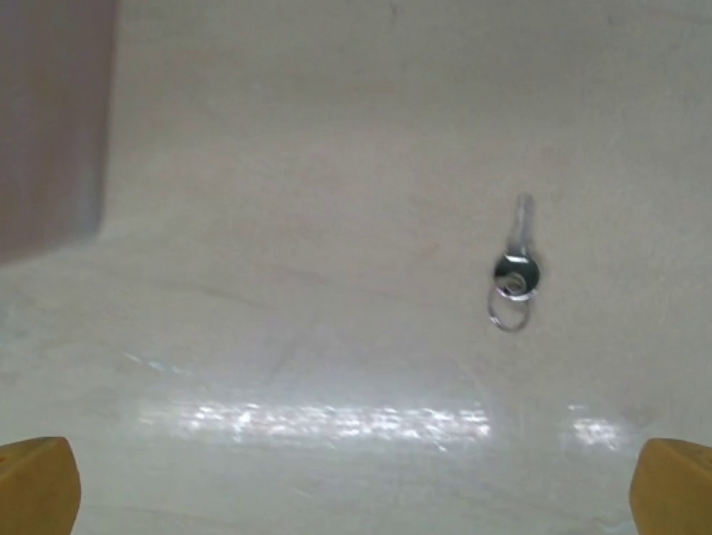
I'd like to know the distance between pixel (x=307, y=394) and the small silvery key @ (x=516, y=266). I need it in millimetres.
81
